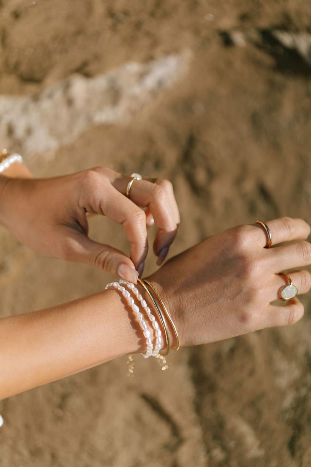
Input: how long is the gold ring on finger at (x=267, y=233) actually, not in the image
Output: 2.1 cm
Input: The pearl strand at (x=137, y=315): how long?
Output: 5.8 cm
